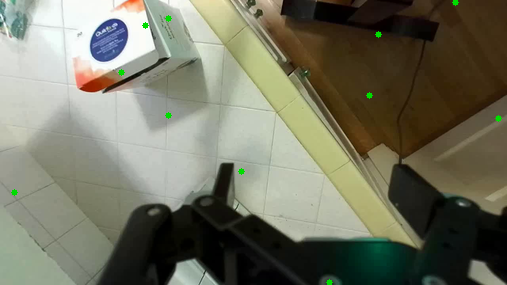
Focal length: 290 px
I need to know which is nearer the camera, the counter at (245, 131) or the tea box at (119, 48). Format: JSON {"estimate": "tea box"}
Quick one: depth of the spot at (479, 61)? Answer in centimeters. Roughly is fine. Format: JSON {"estimate_cm": 129}
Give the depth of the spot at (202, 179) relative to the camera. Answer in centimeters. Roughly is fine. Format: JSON {"estimate_cm": 60}
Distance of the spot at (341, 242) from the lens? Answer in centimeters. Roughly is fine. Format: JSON {"estimate_cm": 10}
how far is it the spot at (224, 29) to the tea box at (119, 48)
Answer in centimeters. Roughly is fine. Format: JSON {"estimate_cm": 18}
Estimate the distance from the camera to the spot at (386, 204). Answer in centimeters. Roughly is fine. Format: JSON {"estimate_cm": 57}
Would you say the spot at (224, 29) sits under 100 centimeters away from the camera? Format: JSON {"estimate": true}
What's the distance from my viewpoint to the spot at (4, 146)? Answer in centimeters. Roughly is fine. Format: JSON {"estimate_cm": 62}
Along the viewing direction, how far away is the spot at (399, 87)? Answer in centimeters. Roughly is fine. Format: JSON {"estimate_cm": 138}
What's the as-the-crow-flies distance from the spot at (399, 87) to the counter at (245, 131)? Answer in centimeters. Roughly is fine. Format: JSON {"estimate_cm": 110}
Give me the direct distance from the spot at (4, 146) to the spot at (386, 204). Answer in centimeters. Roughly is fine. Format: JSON {"estimate_cm": 80}
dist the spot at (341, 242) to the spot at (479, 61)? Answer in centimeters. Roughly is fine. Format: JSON {"estimate_cm": 159}
